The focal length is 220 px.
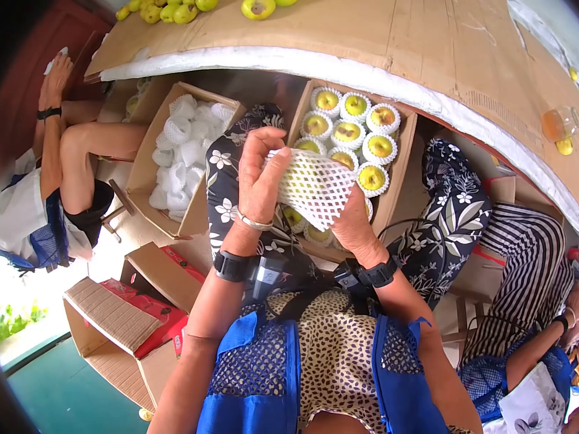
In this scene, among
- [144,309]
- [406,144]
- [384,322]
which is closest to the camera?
[384,322]

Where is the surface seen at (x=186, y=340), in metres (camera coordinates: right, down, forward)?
(-0.156, 0.177, 0.263)

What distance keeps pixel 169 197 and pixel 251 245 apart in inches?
18.52

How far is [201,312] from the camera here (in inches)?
10.62

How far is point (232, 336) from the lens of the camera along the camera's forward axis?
0.242m

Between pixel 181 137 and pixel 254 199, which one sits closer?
pixel 254 199

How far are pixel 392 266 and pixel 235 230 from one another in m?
0.215

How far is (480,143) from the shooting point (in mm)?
276

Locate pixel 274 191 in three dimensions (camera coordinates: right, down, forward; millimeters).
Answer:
(-17, -29, 248)

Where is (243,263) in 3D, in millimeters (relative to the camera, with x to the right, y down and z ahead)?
(-60, 58, 276)

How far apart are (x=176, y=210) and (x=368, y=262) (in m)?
0.569

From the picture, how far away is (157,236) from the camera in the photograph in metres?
0.863

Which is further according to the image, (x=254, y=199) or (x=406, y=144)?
(x=406, y=144)

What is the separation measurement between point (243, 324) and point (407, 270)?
0.974 ft

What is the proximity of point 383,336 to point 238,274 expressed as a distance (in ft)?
0.627

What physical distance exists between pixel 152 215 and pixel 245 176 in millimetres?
486

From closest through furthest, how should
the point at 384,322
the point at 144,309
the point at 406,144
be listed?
the point at 384,322
the point at 406,144
the point at 144,309

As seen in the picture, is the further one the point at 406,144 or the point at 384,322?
the point at 406,144

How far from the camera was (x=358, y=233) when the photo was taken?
0.275m

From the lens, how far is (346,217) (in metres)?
0.268

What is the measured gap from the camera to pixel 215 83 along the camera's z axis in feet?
2.511

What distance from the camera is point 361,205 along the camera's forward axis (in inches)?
11.13

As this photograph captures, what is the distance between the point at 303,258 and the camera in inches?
16.96
